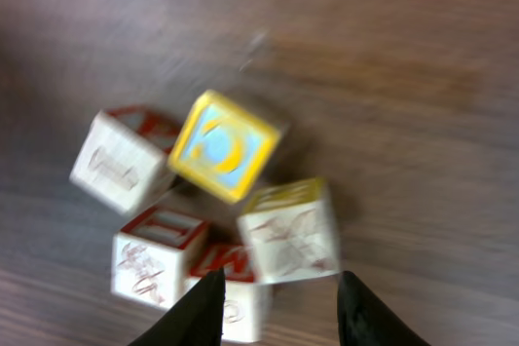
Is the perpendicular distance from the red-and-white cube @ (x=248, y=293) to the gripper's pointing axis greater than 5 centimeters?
no

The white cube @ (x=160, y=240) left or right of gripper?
left

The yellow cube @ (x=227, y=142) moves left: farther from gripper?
yes

